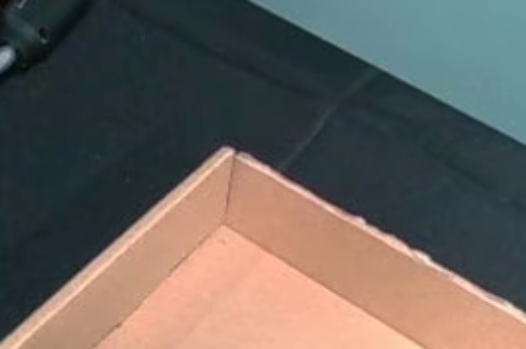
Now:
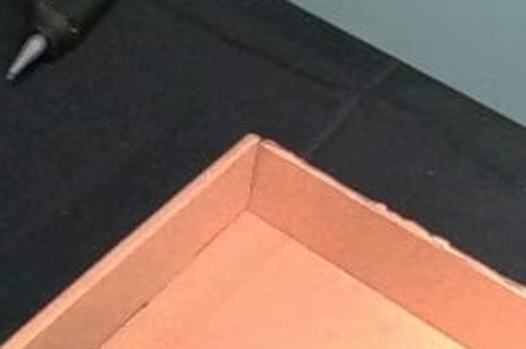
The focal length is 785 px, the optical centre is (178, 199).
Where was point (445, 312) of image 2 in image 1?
[427, 327]
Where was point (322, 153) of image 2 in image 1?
[298, 165]
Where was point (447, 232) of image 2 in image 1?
[427, 246]
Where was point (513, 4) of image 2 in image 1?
[490, 9]
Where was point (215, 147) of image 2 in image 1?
[189, 161]
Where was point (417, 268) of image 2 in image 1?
[397, 283]
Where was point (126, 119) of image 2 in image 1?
[98, 132]
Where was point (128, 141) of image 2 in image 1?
[100, 155]
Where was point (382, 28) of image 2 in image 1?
[360, 33]
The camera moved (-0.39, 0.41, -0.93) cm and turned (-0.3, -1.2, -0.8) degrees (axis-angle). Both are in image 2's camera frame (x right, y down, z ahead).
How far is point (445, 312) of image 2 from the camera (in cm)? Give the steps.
In image 1: (427, 327)
Lens distortion: small
With the camera's turn undone = (427, 327) rotated by (0.3, 1.2, 0.8) degrees = (443, 327)
Disparity in y = 327 − 312 = 15 px
Pixels from centre = 327 − 199 = 128 px
Depth = (focal length × move down − pixels from centre × move ahead) / disparity = (785 × 0.41 − 128 × (-0.93)) / 15 = (321.85 − (-119.04)) / 15 = 440.89 / 15 = 29.4 cm
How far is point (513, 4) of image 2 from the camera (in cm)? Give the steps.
In image 1: (490, 9)
Lens distortion: small
With the camera's turn undone = (490, 9) rotated by (0.3, 1.2, 0.8) degrees = (512, 8)
Disparity in y = 8 − 4 = 4 px, too small to triangulate
Depth by eye ≈ 64.1 cm
